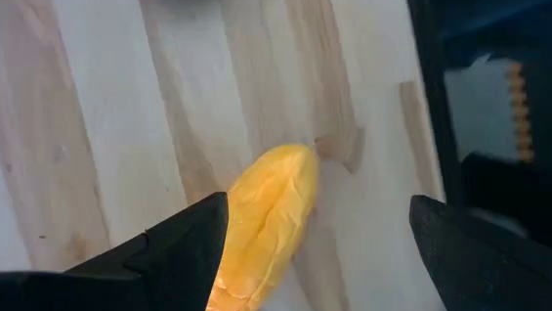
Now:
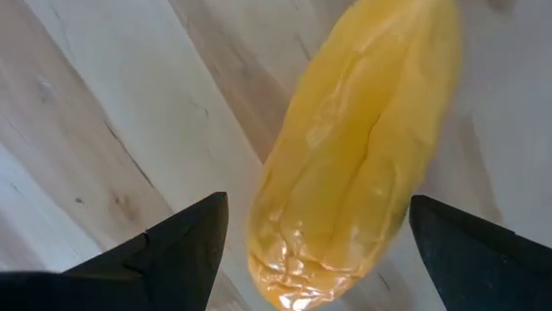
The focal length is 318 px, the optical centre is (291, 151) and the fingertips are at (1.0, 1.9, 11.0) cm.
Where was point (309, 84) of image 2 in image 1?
[239, 185]
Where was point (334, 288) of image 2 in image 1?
out of view
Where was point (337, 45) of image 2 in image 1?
[255, 170]
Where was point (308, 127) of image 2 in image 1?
[234, 209]
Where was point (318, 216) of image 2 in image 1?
[232, 258]
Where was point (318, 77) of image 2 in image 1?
[244, 182]
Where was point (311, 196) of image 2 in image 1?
[229, 245]
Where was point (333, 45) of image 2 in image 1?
[253, 169]
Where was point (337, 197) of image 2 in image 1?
[245, 247]
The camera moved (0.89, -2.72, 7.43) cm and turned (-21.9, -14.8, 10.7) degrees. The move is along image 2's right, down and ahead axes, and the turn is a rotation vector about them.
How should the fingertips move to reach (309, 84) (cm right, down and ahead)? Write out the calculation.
In image 1: (239, 185)
Lens distortion: small
Without the rotation = (239, 185) rotated by (21.9, 14.8, -10.7) degrees = (318, 63)
Shift in y = 63 - 84 = -21 px
Pixels from centre = 63 - 151 = -88 px
Depth = (focal length · move down - pixels from centre · move ahead) / shift = (318 · (-2.72) - (-88) · 7.43) / (-21) = (-864.96 - (-653.84)) / (-21) = -211.12 / (-21) = 10.1 cm
Right of the camera = (x - centre x) · depth / focal length = (309 - 291) · 10.1 / 318 = 0.6 cm
Down from the camera = (y - centre y) · depth / focal length = (84 - 151) · 10.1 / 318 = -2.1 cm
Offset = (right, down, depth) - fingertips = (0.6, -2.1, 10.1) - (1.0, 1.9, 11.0) = (-0.4, -4.0, -0.9) cm
Between the fingers? no
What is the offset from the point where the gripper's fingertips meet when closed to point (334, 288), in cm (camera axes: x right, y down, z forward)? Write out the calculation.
In image 1: out of view, so can't triangulate
Depth by eye ≈ 9.9 cm
Right of the camera = (x - centre x) · depth / focal length = (334 - 291) · 9.9 / 318 = 1.3 cm
Down from the camera = (y - centre y) · depth / focal length = (288 - 151) · 9.9 / 318 = 4.3 cm
Offset = (right, down, depth) - fingertips = (1.3, 4.3, 9.9) - (1.0, 1.9, 11.0) = (0.3, 2.4, -1.1) cm
Between the fingers? no
